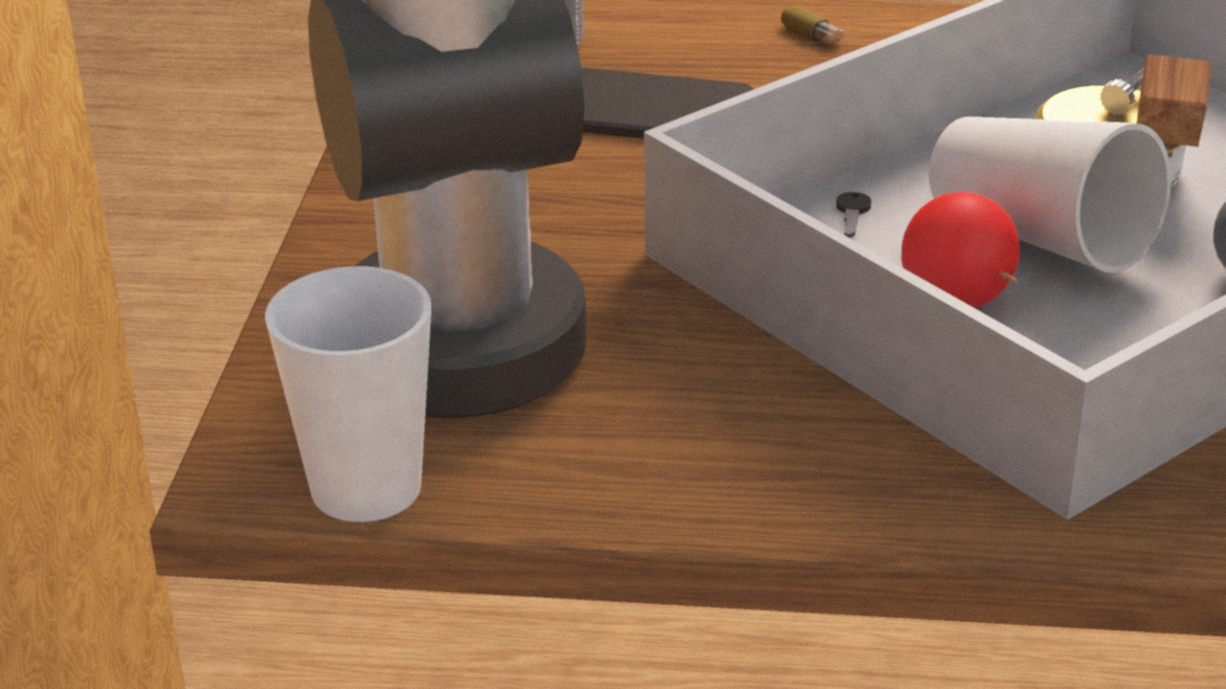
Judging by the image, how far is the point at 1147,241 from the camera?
1.08 meters

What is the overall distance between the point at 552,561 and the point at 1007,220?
303 millimetres

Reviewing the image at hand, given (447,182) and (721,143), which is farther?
(721,143)

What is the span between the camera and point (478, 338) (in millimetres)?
993

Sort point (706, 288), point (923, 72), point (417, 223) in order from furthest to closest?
point (923, 72), point (706, 288), point (417, 223)

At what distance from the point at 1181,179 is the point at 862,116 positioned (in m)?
0.19

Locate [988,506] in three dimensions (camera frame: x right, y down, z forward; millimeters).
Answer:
(170, 74, 935)

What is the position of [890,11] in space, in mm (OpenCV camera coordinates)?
(186, -224, 1383)

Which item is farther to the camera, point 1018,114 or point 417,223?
point 1018,114

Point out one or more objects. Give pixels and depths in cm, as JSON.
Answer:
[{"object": "plug", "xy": [810, 25], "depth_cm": 133.8}, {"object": "cup", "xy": [1054, 180], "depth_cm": 104.9}]

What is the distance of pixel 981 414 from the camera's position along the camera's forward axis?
948mm

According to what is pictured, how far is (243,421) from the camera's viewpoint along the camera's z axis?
99.9 cm

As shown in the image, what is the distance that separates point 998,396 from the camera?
3.064ft

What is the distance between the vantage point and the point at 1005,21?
122.5 cm

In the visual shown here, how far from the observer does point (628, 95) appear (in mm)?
1266

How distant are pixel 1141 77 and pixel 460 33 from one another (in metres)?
0.46

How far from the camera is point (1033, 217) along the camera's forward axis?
1065mm

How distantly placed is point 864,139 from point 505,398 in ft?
1.02
